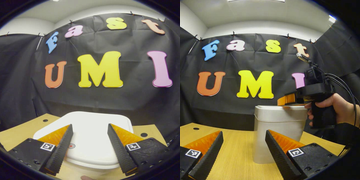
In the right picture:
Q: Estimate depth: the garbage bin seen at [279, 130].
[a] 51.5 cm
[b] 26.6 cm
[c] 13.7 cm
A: b
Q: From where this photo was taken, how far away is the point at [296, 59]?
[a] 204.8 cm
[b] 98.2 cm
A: b
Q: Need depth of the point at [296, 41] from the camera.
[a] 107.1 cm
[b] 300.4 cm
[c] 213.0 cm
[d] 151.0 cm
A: a
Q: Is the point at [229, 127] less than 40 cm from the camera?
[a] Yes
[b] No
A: b
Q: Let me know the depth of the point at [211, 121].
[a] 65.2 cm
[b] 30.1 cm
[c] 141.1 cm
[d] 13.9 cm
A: a
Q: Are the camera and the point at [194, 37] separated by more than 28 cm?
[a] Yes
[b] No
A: a
